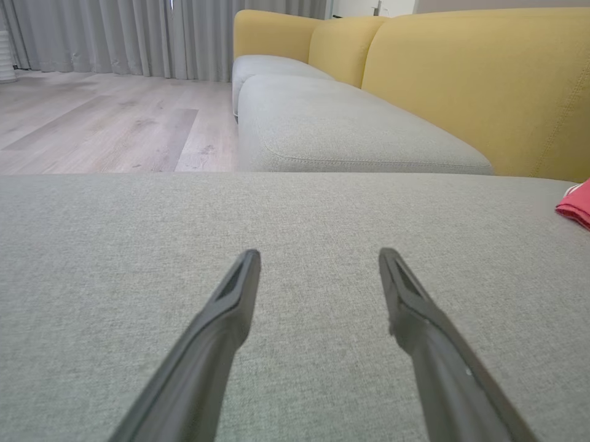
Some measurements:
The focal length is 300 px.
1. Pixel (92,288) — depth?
18.2cm
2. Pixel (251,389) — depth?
13.6cm
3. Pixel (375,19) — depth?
150.6cm
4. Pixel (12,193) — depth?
28.6cm
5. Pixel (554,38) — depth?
58.0cm
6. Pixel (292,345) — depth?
15.7cm
